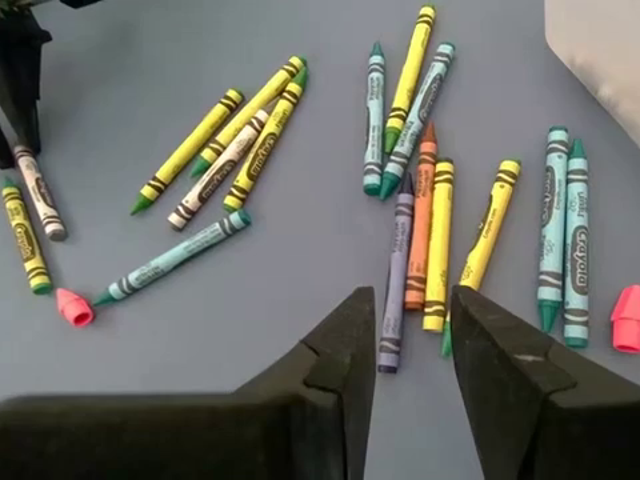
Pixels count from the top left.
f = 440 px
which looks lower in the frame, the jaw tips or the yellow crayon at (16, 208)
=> the jaw tips
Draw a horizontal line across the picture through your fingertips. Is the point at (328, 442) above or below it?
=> below
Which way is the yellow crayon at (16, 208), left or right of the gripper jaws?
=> left
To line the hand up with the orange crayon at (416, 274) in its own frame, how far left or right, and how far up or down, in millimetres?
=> right 8 millimetres, down 24 millimetres
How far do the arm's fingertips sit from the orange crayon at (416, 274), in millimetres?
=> 77 millimetres
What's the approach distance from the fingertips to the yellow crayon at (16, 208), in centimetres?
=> 14.7 centimetres
